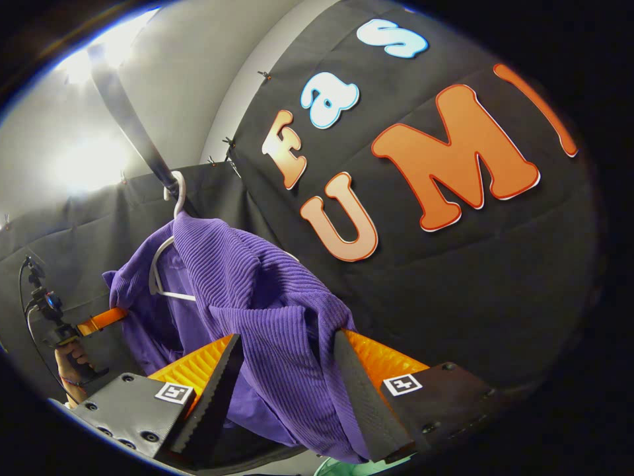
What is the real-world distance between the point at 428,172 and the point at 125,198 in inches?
54.37

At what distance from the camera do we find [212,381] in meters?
0.067

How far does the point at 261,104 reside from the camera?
0.877 meters

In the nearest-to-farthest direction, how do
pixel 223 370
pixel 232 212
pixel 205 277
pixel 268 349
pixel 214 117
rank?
pixel 223 370, pixel 268 349, pixel 205 277, pixel 232 212, pixel 214 117

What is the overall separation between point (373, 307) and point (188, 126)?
271.5 centimetres

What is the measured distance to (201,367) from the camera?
0.077 metres

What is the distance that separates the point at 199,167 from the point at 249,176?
1.022ft

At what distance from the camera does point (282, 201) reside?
38.14 inches

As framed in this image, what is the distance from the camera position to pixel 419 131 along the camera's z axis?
1.443 ft

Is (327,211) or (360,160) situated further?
(327,211)

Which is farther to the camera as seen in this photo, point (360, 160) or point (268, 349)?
point (360, 160)

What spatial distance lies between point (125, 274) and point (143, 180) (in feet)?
3.628

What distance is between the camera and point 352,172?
2.091 ft

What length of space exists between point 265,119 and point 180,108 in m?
1.607

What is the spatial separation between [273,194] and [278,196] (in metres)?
0.037

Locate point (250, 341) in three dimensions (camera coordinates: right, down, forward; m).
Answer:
(-0.042, 0.079, 0.120)

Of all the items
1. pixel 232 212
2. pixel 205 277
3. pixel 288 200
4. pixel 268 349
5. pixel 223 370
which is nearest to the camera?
pixel 223 370

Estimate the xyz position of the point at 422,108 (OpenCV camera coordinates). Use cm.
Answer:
(29.9, -38.0, 40.4)

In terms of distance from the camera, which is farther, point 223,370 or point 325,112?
point 325,112

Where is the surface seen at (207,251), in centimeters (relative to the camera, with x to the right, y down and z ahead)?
(-8.5, 1.2, 14.8)

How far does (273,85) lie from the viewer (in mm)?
772

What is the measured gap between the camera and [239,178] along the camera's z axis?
1.200 meters

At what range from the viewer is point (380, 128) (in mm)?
521
